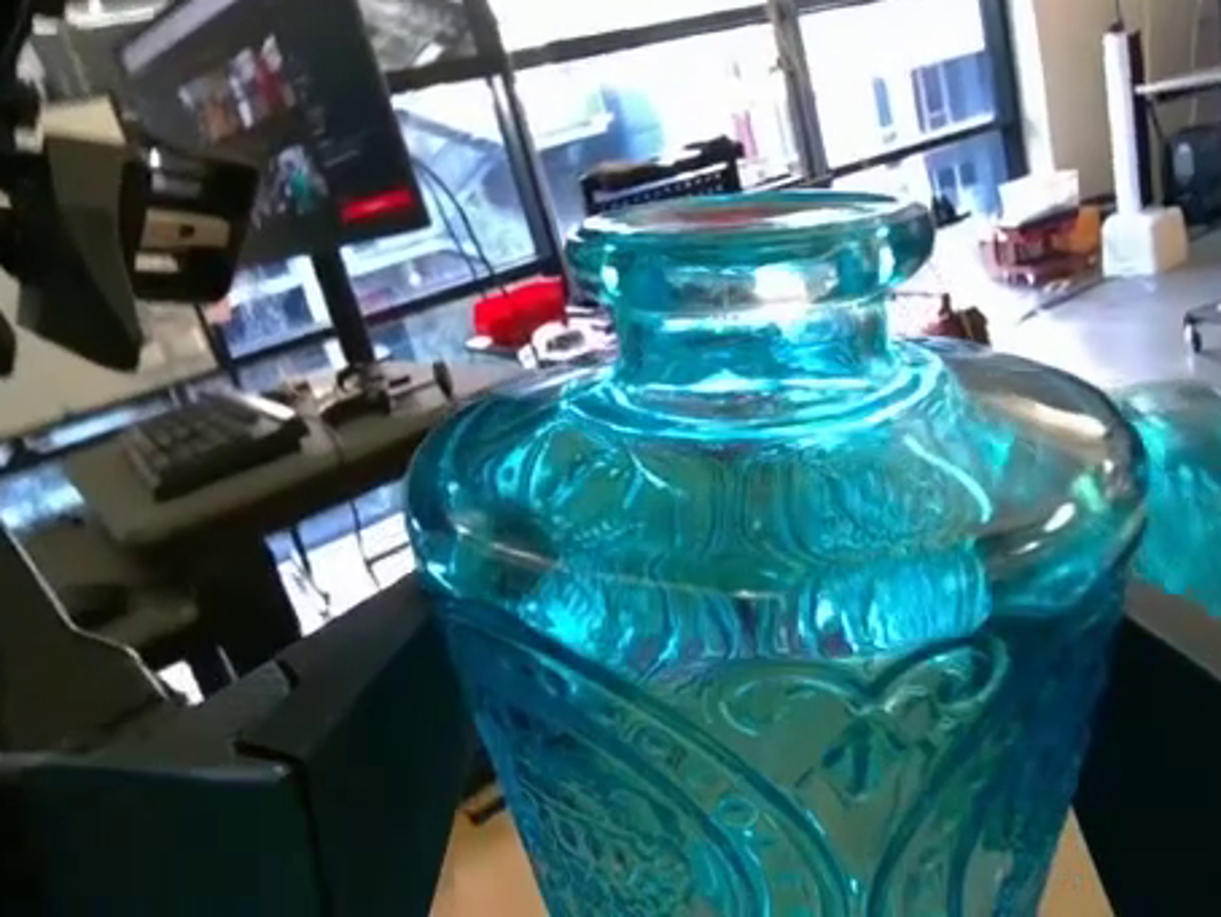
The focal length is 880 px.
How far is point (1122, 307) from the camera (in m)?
3.851
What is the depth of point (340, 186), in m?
0.983
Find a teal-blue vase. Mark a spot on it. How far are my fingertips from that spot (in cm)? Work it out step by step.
Where the fingertips would meet: at (749, 582), depth ≈ 10.9 cm
Teal-blue vase: at (775, 531), depth ≈ 6.3 cm
Forward = object depth - fingertip depth = 6.3 - 10.9 = -4.6 cm
Right of the fingertips ≈ -0.3 cm
Down from the fingertips ≈ -1.1 cm
Total distance = √(forward² + right² + down²) = √((-4.6)² + (-0.3)² + (-1.1)²) = 4.7 cm
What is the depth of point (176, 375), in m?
2.718
